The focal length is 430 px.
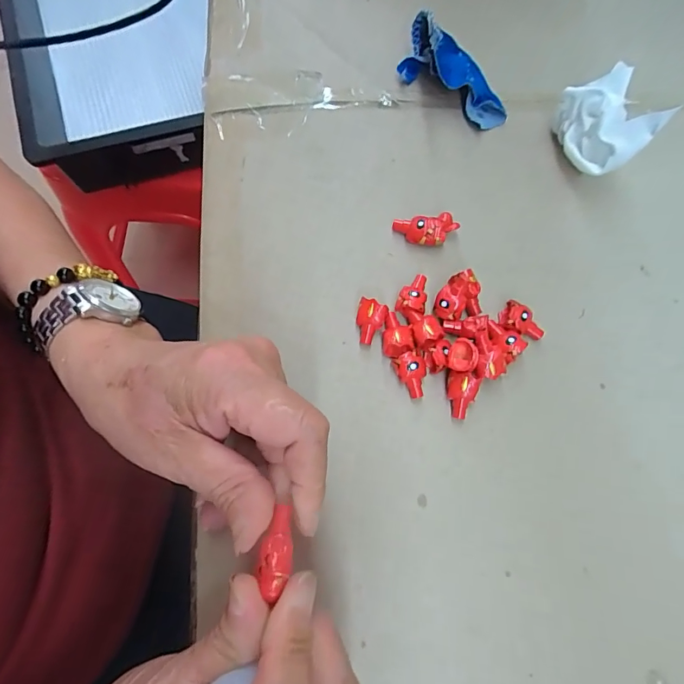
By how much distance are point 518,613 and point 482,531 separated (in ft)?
0.130

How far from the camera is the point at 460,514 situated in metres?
0.224

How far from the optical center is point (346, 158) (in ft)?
0.935

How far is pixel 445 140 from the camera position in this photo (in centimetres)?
29.1

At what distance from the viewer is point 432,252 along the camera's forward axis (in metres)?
0.265

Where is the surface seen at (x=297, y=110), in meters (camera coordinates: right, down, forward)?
(-0.030, -0.157, 0.294)

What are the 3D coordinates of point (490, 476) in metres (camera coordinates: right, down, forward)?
(0.079, 0.071, 0.230)

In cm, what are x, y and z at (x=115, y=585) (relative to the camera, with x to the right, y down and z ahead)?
(-12.7, 13.6, 24.2)

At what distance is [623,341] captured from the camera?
257mm

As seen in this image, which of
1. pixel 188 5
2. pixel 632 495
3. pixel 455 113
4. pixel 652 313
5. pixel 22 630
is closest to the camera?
pixel 22 630

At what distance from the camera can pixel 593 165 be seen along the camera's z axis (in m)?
0.268

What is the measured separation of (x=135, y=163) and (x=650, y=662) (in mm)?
635

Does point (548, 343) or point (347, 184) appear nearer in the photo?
point (548, 343)

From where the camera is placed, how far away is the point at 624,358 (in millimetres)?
254

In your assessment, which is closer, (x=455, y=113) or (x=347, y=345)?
(x=347, y=345)

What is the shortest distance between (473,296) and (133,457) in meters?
0.189

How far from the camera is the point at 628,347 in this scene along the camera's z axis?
256 mm

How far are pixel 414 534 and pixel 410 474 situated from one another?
0.029 meters

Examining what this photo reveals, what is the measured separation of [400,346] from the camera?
9.24 inches

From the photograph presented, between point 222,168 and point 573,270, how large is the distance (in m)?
0.232

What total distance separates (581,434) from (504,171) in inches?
6.67

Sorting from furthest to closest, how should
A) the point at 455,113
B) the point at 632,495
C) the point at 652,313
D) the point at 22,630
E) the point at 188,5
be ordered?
the point at 188,5 > the point at 455,113 > the point at 652,313 > the point at 632,495 > the point at 22,630

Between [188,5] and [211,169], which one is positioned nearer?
[211,169]
